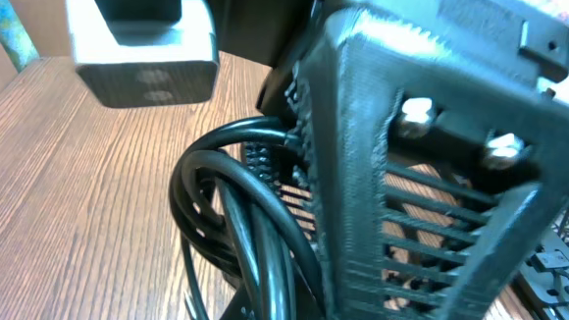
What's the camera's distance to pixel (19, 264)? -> 350 mm.
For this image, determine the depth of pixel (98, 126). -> 533 mm.
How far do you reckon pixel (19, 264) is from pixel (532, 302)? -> 550 mm.
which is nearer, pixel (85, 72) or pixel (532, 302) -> Pixel (85, 72).
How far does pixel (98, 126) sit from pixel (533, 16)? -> 591 mm.
